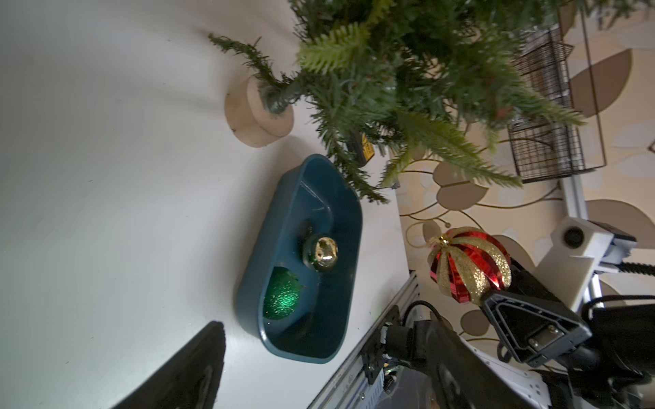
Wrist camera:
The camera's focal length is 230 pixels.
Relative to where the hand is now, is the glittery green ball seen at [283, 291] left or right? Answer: Left.
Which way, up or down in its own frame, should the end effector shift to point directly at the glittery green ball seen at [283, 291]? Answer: Down.
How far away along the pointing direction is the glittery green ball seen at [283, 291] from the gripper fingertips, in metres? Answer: 0.130 m.
